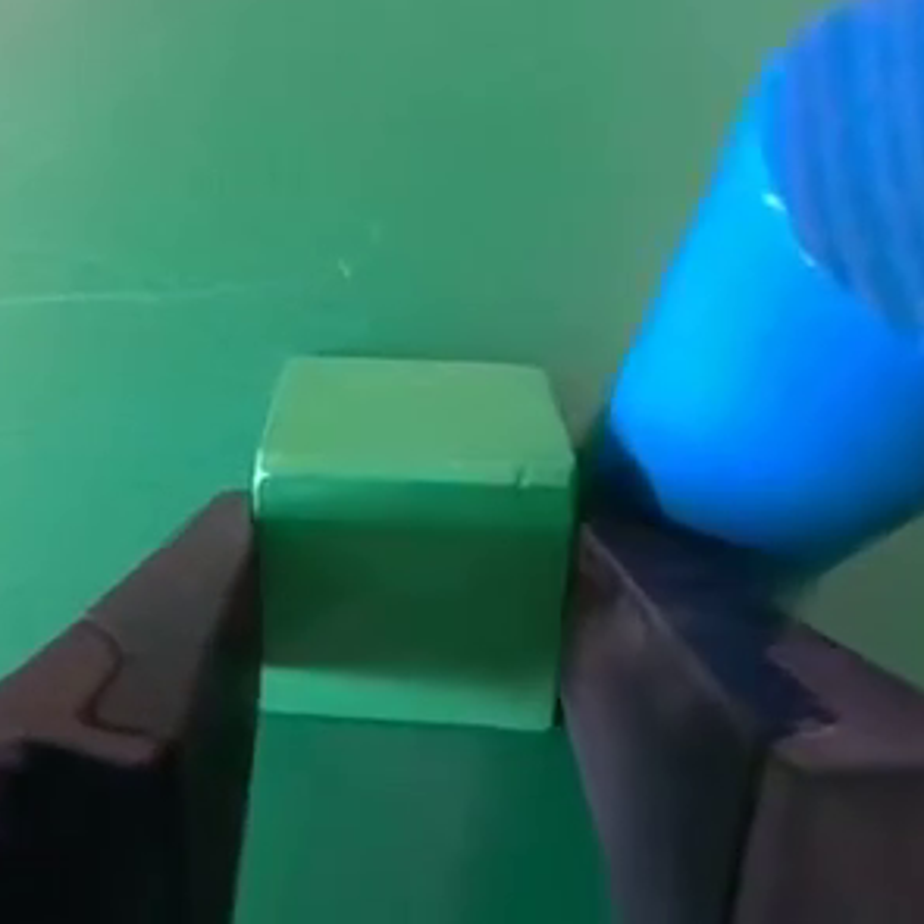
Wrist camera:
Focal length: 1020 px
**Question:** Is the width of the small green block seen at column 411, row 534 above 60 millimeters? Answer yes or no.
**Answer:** no

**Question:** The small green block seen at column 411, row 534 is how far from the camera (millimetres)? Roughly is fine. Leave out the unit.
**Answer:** 91

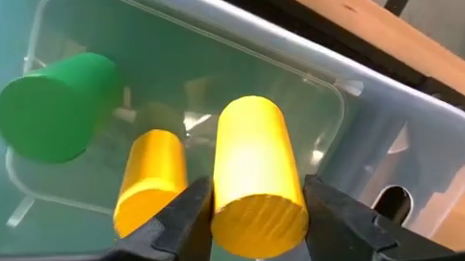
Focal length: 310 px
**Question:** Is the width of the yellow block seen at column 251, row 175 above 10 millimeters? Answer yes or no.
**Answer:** yes

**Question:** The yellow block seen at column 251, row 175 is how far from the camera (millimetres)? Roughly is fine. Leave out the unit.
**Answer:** 90

